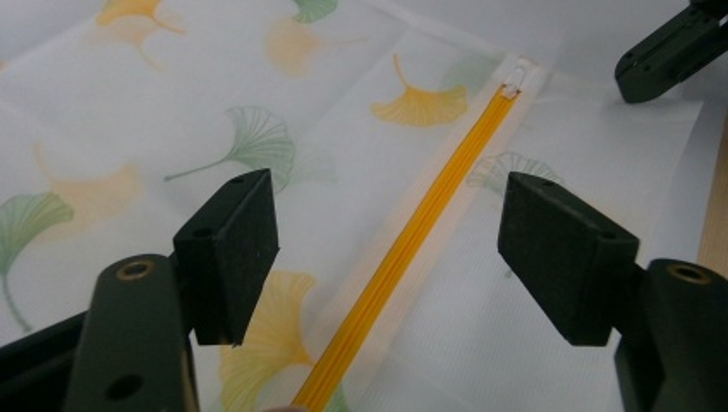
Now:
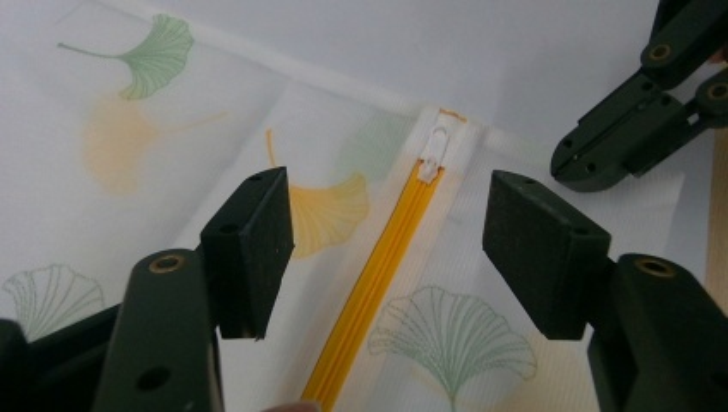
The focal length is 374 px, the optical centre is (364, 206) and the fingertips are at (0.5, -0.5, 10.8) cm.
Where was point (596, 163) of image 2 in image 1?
[651, 65]
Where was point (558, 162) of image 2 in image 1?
[621, 68]
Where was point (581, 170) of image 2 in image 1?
[638, 72]
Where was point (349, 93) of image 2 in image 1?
[452, 39]
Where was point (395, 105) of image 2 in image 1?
[486, 51]
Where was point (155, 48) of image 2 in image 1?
out of view
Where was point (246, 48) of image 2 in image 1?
[378, 3]
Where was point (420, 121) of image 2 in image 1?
[504, 61]
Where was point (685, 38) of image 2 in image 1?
out of view
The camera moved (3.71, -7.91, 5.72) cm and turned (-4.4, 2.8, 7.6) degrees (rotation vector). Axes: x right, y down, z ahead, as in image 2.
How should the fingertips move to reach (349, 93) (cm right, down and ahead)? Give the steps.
Same point in image 1: (452, 39)
Lens distortion: small
With the camera's turn undone = (452, 39) rotated by (4.4, -2.8, -7.6) degrees = (411, -4)
Parallax in y = -4 - 93 = -97 px
Pixels from centre = -4 - 206 = -210 px
Depth = (focal length * move down - pixels from centre * move ahead) / parallax = (374 * (-7.91) - (-210) * 5.72) / (-97) = (-2958.34 - (-1201.2)) / (-97) = -1757.14 / (-97) = 18.1 cm
Right of the camera = (x - centre x) * depth / focal length = (349 - 364) * 18.1 / 374 = -0.7 cm
Down from the camera = (y - centre y) * depth / focal length = (93 - 206) * 18.1 / 374 = -5.5 cm
Offset = (right, down, depth) - fingertips = (-0.7, -5.5, 18.1) - (0.5, -0.5, 10.8) = (-1.2, -5.0, 7.3) cm
Between the fingers? no
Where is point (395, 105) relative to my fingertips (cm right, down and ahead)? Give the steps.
Same point in image 1: (486, 51)
Lens distortion: small
With the camera's turn undone = (486, 51) rotated by (4.4, -2.8, -7.6) degrees = (446, 4)
Parallax in y = 4 - 105 = -101 px
Pixels from centre = 4 - 206 = -202 px
Depth = (focal length * move down - pixels from centre * move ahead) / parallax = (374 * (-7.91) - (-202) * 5.72) / (-101) = (-2958.34 - (-1155.44)) / (-101) = -1802.9 / (-101) = 17.9 cm
Right of the camera = (x - centre x) * depth / focal length = (395 - 364) * 17.9 / 374 = 1.5 cm
Down from the camera = (y - centre y) * depth / focal length = (105 - 206) * 17.9 / 374 = -4.8 cm
Offset = (right, down, depth) - fingertips = (1.5, -4.8, 17.9) - (0.5, -0.5, 10.8) = (1.0, -4.3, 7.1) cm
Between the fingers? no
